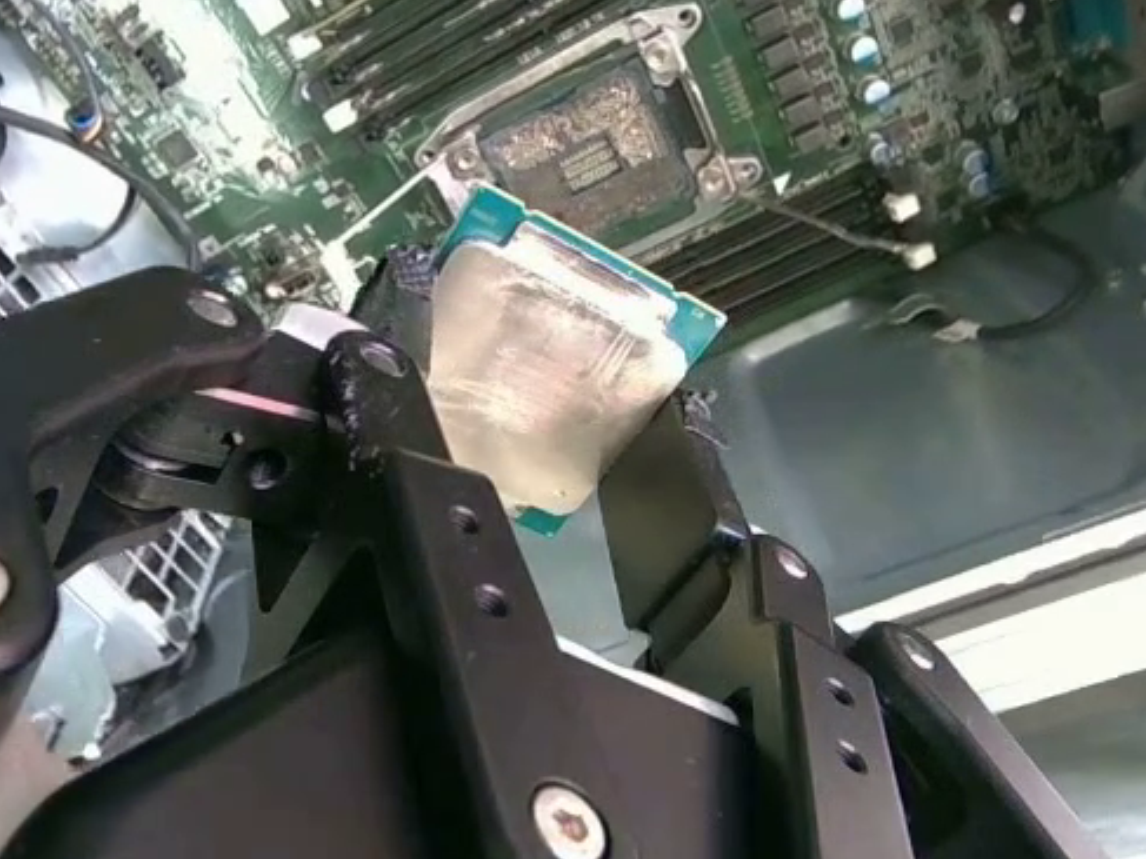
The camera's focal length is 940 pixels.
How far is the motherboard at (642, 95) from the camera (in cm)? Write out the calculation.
Physical span ≈ 32.2 cm
Edges: (104, 95), (1130, 95)
Span in the image = 1130 − 104 = 1026 px
Distance from the camera = focal length × physical span / span in the image = 940 × 32.2 / 1026 = 29.5 cm
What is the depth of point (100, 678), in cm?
34.7
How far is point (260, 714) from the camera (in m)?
0.067
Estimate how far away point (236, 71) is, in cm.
30.4
